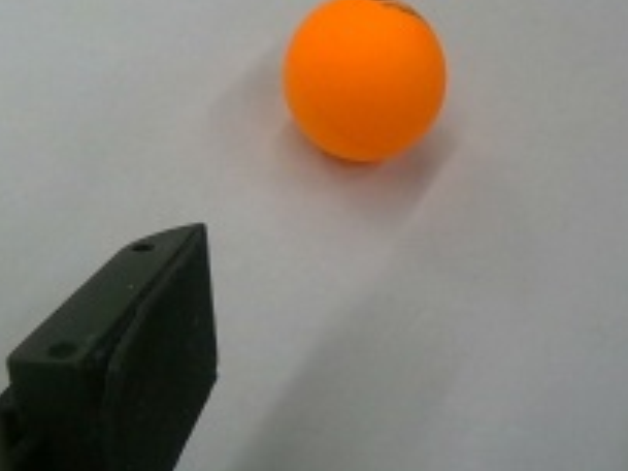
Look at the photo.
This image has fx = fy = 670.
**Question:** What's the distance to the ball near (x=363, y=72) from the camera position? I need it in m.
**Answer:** That's 0.151 meters.

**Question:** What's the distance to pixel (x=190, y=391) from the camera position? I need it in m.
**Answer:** That's 0.091 meters.

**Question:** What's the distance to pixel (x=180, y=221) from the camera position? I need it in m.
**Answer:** That's 0.166 meters.

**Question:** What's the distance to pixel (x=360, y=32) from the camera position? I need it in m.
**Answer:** That's 0.152 meters.

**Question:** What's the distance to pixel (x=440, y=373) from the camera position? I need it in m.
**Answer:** That's 0.151 meters.

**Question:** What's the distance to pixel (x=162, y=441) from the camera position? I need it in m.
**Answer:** That's 0.081 meters.

